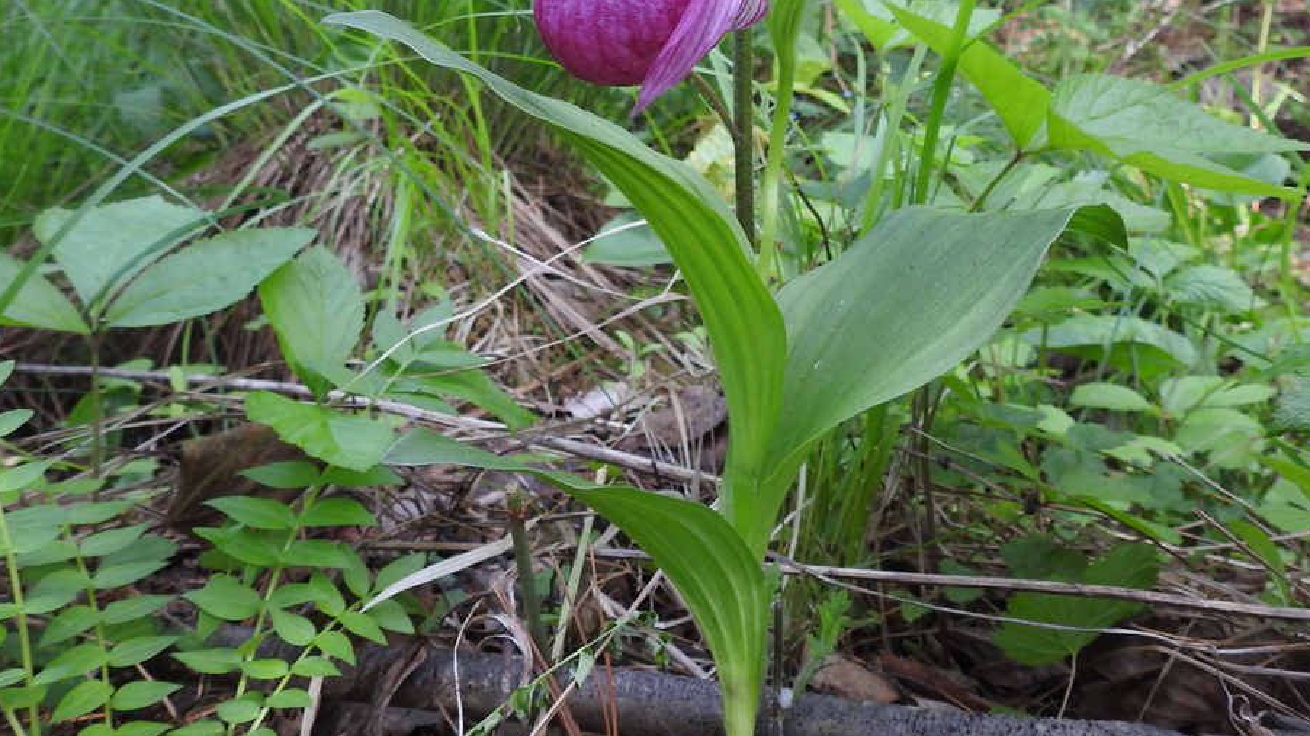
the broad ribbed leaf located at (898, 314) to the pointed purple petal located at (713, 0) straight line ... 10.1cm.
